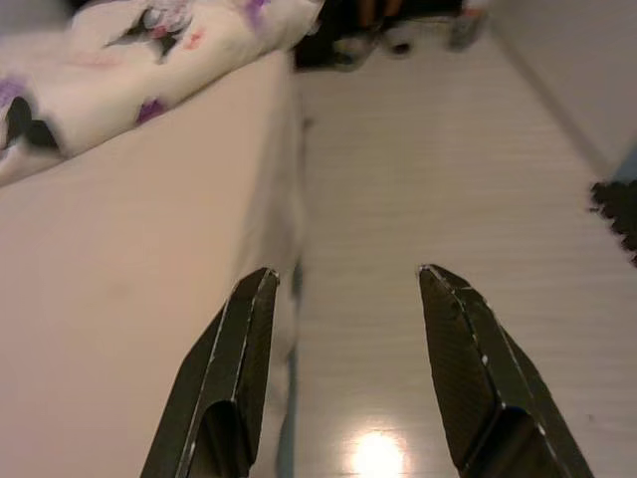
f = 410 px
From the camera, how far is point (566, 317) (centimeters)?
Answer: Roughly 91.7 centimeters.
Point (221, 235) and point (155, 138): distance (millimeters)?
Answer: Roughly 370 millimeters.
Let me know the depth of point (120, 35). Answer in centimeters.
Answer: Roughly 98.4 centimeters.
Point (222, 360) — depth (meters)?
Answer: Roughly 0.075 meters.
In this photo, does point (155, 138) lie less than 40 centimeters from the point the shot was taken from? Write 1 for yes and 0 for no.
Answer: 0
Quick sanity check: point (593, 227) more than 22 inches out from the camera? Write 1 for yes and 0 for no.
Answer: 1
